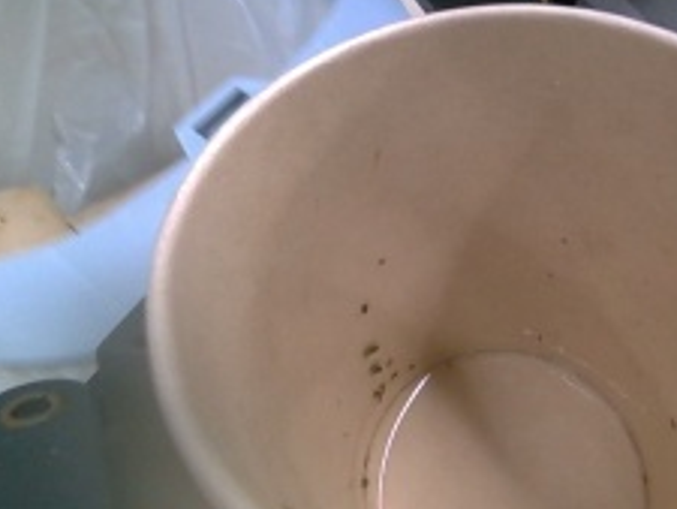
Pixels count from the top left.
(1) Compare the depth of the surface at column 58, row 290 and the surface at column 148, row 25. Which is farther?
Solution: the surface at column 148, row 25
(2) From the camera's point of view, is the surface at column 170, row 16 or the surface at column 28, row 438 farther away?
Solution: the surface at column 170, row 16
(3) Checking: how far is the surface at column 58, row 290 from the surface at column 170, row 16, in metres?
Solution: 0.199 m
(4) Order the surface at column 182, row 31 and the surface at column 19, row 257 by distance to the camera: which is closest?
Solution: the surface at column 19, row 257
